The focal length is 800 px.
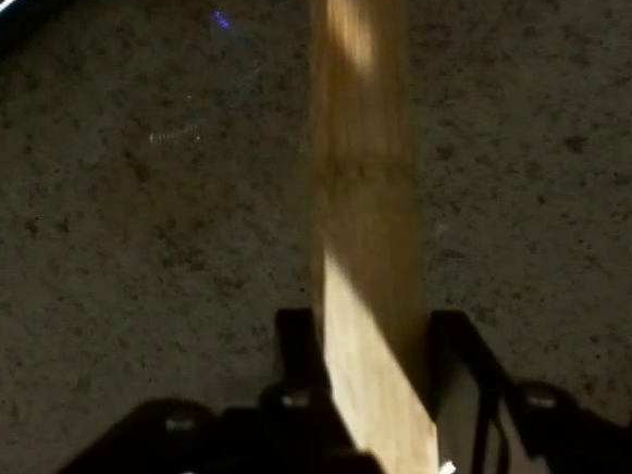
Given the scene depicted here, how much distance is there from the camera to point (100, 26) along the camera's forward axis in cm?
48.4

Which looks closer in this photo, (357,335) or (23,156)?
(357,335)

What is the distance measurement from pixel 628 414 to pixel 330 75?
374 mm

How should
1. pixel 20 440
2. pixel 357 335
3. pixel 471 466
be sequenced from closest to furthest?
pixel 471 466, pixel 357 335, pixel 20 440

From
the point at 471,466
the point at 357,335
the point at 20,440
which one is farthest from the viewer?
the point at 20,440

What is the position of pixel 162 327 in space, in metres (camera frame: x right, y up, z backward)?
(-0.094, -0.056, -0.481)

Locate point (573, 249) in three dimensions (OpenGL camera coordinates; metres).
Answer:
(0.148, -0.008, -0.485)

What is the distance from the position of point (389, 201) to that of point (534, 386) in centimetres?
5.7

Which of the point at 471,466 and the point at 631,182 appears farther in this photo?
the point at 631,182

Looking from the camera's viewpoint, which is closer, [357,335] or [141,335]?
[357,335]

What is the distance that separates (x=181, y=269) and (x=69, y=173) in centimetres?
9.2

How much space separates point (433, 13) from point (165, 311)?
0.238 meters

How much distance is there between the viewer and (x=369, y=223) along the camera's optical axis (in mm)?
175

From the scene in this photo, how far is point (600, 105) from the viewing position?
0.488 meters

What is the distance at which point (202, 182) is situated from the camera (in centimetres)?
48.3

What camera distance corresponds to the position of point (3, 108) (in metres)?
0.482

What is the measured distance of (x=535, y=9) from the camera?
0.489 m

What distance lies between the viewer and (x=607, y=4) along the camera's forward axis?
1.606 feet

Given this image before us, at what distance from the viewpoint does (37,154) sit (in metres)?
0.482

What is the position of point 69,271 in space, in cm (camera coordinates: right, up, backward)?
(-15.3, -2.1, -48.1)

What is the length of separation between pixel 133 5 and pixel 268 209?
149 millimetres

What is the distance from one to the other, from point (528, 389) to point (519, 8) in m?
0.398

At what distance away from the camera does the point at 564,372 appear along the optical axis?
1.586 feet
